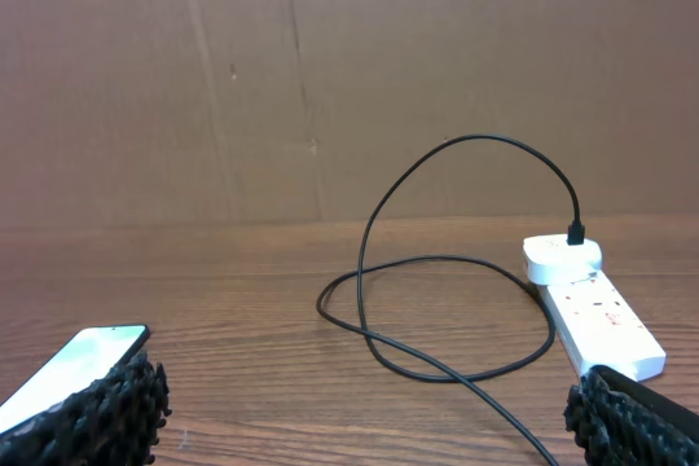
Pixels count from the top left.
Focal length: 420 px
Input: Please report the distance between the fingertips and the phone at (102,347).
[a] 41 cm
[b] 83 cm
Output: [a] 41 cm
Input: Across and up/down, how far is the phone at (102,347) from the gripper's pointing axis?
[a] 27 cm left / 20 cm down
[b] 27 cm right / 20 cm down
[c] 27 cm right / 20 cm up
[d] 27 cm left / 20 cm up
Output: [a] 27 cm left / 20 cm down
